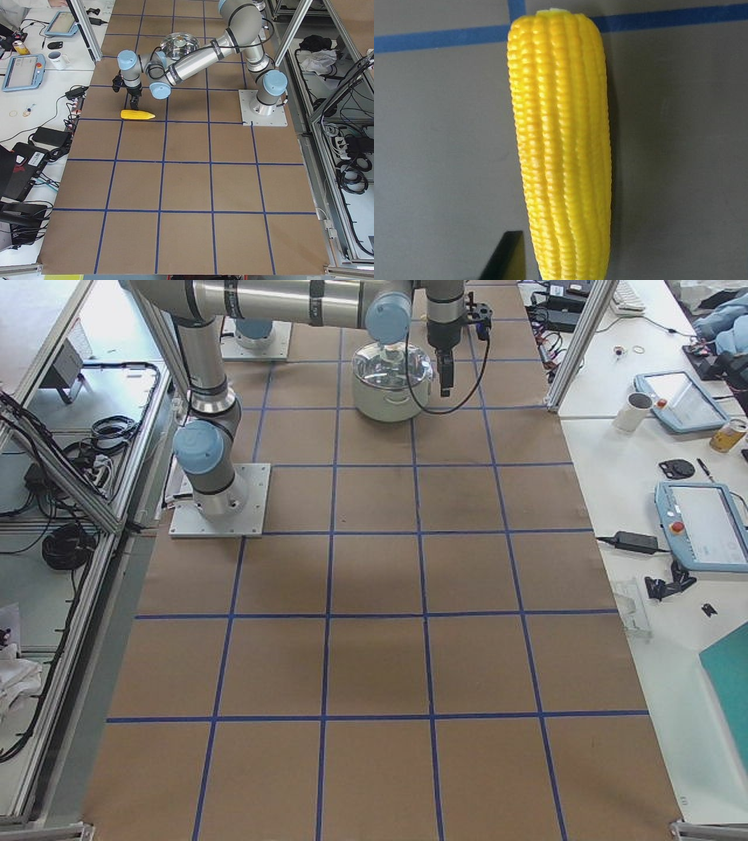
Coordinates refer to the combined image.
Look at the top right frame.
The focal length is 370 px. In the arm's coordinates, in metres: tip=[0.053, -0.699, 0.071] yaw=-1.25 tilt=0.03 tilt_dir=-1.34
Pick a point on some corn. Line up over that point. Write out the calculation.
Corn: pixel (560, 152)
Spot straight below the gripper: (622, 186)
Error right in the picture ≈ -0.033 m
Error up in the picture ≈ 0.032 m
Picture right, in the arm's axes = (cos(yaw), sin(yaw)) = (cos(-1.25), sin(-1.25)) = (0.315, -0.949)
Picture up, in the arm's axes = (-sin(yaw), cos(yaw)) = (0.949, 0.315)
Move = error right * picture right + error up * picture up = -0.033 * (0.315, -0.949) + 0.032 * (0.949, 0.315) = (0.020, 0.041) m
New position = tip + move = (0.053, -0.699) + (0.020, 0.041) = (0.073, -0.658) m
Length of the move = sqrt(0.020^2 + 0.041^2) = 0.046 m
Already lined up (within 0.02 m)? 0.046 >= 0.02, so no
